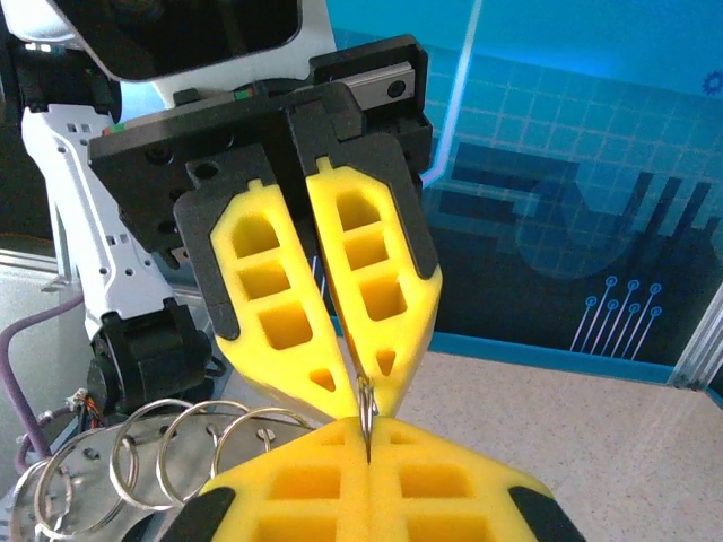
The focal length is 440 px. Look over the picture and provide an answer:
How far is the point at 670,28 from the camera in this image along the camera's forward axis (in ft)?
1.796

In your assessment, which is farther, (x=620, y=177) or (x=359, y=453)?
(x=620, y=177)

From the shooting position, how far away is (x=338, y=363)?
10.0 centimetres

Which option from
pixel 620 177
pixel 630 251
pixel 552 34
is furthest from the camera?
pixel 630 251

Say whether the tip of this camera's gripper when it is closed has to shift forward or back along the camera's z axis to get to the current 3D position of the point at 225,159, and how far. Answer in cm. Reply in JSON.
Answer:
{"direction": "forward", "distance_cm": 2.2}

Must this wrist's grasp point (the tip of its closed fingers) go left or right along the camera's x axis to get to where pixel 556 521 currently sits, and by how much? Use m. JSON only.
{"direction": "right", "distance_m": 0.023}

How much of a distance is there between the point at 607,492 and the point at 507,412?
0.134 metres

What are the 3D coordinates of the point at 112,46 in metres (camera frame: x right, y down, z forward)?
(-0.052, -0.047, 0.090)

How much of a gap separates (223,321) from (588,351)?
2.557ft

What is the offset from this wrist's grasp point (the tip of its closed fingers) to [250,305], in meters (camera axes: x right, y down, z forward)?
(-0.027, -0.028, 0.009)

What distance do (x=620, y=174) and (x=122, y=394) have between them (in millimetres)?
665

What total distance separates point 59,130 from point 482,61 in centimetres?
48.2

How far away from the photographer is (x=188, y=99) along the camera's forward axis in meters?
0.134

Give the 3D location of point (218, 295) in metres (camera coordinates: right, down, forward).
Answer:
(-0.033, 0.005, 0.102)

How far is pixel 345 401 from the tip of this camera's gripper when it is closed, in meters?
0.010

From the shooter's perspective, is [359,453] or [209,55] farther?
[209,55]

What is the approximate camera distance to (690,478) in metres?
0.510

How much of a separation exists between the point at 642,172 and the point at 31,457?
0.791 metres

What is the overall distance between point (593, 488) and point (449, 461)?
1.654 ft

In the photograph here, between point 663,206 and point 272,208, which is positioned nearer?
point 272,208

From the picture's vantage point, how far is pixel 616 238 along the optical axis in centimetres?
66.4

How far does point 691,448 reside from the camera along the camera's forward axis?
0.558 m

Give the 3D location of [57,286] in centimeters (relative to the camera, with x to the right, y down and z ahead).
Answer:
(-44.9, 1.6, 64.2)

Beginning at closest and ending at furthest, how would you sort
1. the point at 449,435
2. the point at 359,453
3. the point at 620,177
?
the point at 359,453 → the point at 449,435 → the point at 620,177

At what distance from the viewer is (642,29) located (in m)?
0.549

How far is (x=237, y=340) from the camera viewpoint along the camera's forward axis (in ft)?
0.329

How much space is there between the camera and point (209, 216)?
10.7 cm
